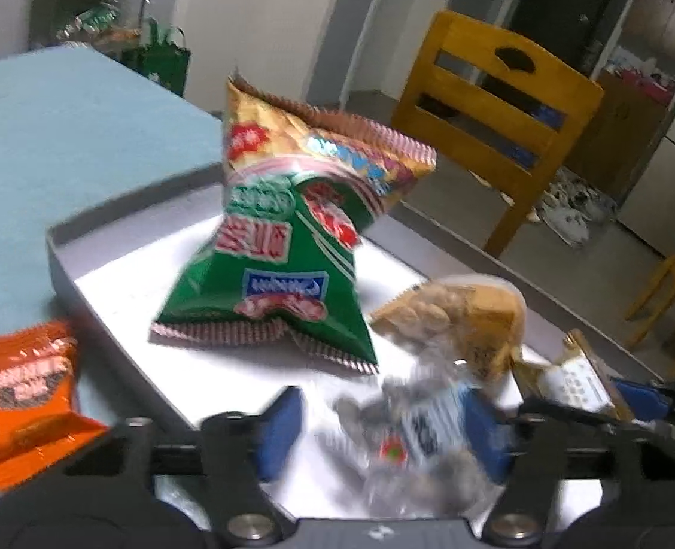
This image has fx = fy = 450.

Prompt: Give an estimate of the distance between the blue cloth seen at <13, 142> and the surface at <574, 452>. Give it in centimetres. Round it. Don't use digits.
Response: forty-six centimetres

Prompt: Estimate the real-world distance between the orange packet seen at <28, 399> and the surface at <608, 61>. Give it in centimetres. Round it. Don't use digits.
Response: four hundred fifty-two centimetres

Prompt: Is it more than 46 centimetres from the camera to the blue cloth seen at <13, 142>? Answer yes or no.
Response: no

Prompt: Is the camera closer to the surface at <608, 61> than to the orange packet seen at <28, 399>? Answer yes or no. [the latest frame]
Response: no

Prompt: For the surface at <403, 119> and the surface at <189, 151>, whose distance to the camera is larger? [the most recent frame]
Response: the surface at <403, 119>

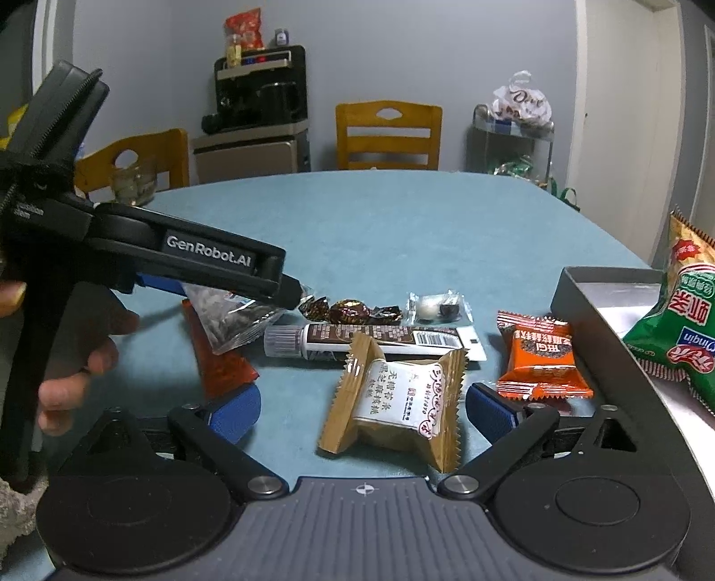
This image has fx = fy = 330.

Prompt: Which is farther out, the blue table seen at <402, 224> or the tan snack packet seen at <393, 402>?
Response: the blue table

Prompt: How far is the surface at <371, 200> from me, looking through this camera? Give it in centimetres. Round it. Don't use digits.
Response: fifty centimetres

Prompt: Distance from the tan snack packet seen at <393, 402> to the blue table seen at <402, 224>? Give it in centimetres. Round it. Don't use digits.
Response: thirty-two centimetres

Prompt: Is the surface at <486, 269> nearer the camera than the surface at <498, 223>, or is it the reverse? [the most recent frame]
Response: the surface at <486, 269>

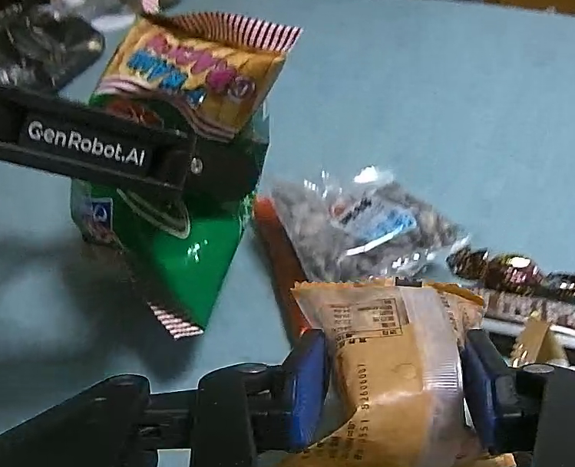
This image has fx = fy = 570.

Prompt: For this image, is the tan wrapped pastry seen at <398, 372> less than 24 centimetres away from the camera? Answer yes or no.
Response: yes

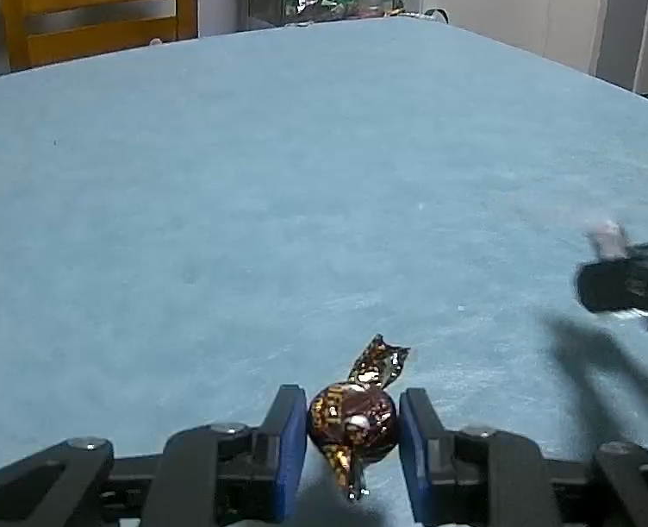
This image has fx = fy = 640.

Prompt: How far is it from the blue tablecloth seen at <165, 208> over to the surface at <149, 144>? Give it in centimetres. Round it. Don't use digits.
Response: ten centimetres

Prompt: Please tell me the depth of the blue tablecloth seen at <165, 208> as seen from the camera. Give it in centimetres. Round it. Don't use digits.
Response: thirty-six centimetres

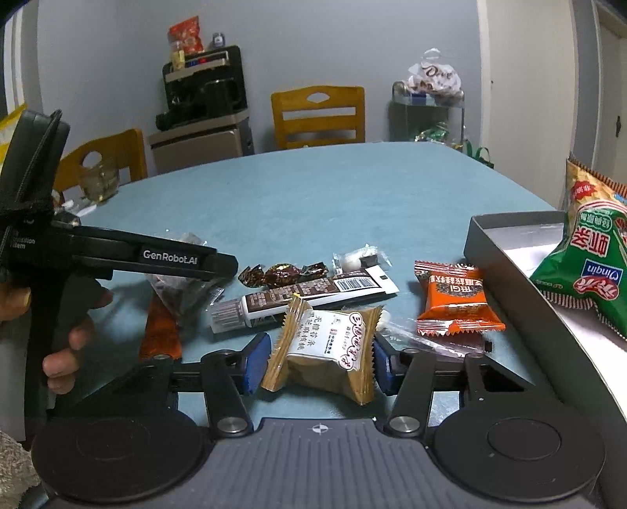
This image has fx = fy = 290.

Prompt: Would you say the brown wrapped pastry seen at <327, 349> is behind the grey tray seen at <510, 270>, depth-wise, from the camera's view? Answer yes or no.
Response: no

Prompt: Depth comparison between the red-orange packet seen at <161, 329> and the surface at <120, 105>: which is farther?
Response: the surface at <120, 105>

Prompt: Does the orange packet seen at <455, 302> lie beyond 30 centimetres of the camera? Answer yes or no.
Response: no

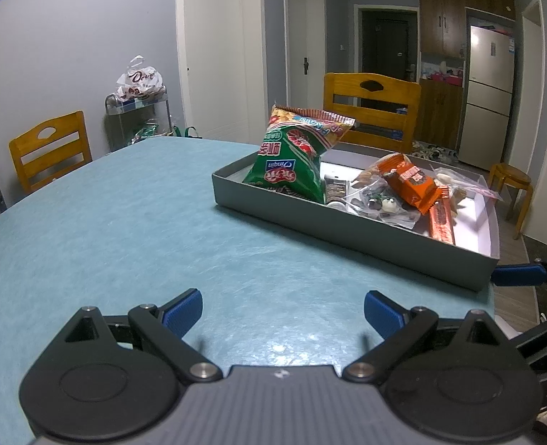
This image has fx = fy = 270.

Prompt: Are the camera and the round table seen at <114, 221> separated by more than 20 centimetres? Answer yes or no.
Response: yes

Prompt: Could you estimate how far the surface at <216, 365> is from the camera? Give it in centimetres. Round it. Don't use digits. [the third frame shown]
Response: twenty-six centimetres

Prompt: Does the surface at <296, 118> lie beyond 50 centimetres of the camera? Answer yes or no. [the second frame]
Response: yes

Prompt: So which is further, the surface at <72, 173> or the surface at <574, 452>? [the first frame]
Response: the surface at <72, 173>

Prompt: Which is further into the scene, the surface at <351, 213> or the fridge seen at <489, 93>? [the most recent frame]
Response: the fridge seen at <489, 93>

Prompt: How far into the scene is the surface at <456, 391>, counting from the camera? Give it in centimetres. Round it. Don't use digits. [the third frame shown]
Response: eleven centimetres

